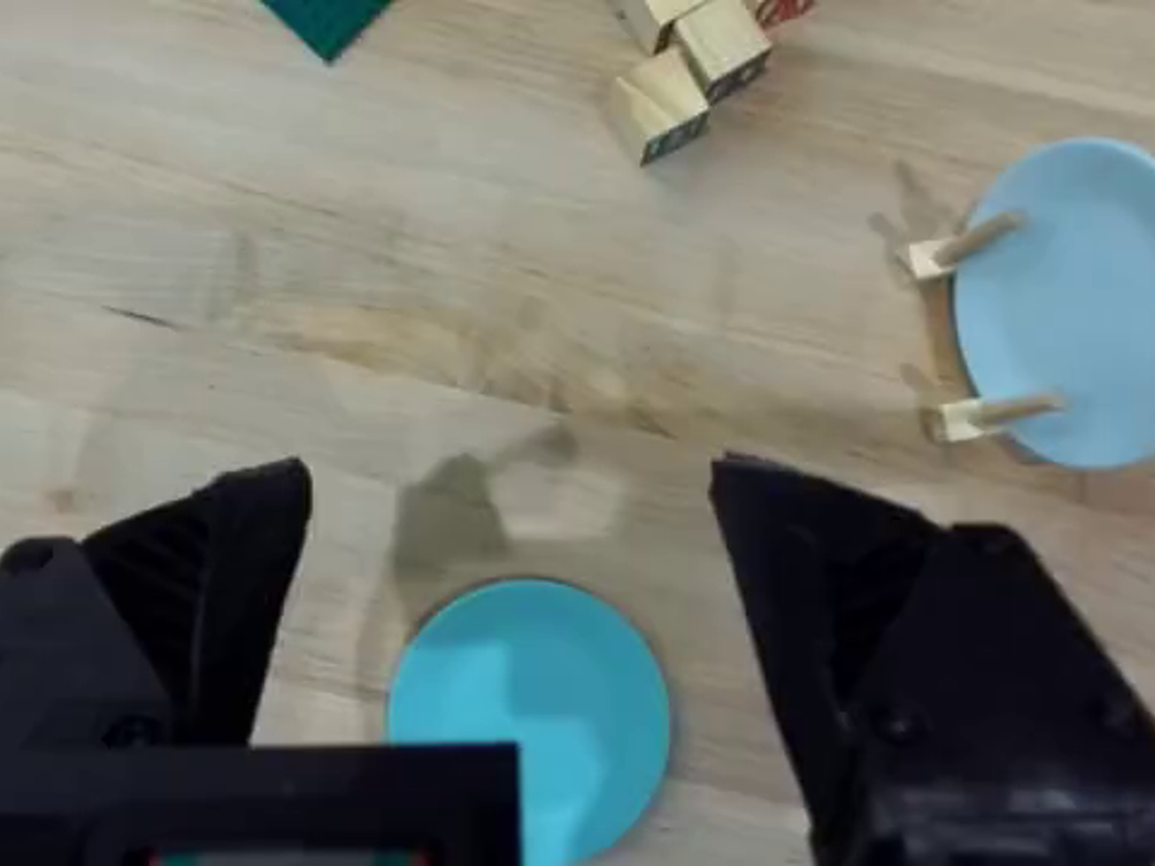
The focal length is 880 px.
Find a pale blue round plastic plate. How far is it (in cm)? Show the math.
Pixel: (530, 669)
Opposite edges: (436, 613), (645, 805)
Size in pixels = √((645 − 436)² + (805 − 613)²) = 284 px
Real size ≈ 11.4 cm
Depth = focal length × real size / size in pixels = 880 × 11.4 / 284 = 35.3 cm
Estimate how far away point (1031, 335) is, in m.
0.330
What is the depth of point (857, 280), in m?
0.376
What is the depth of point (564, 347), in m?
0.377
